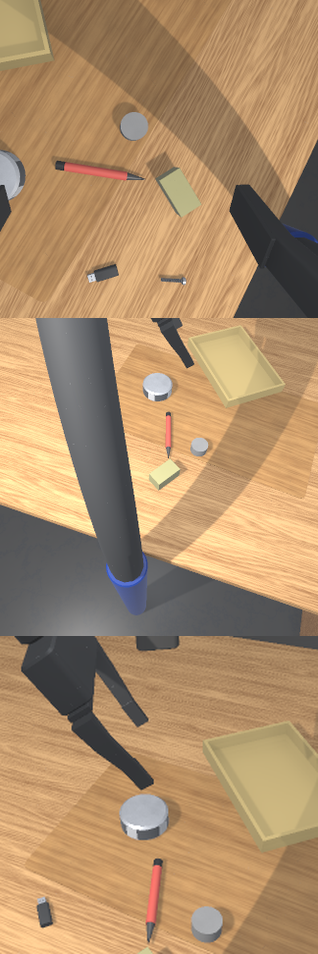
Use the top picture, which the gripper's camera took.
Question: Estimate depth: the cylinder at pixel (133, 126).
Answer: Its depth is about 16.0 inches.

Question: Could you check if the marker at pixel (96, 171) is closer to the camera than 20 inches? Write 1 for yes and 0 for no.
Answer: 1

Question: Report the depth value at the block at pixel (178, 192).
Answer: It's about 16.2 inches away.

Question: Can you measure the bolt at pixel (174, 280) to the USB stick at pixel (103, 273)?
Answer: About 4.7 inches apart.

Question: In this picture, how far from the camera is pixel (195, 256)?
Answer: That's 17.9 inches.

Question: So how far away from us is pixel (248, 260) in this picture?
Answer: It's 18.7 inches away.

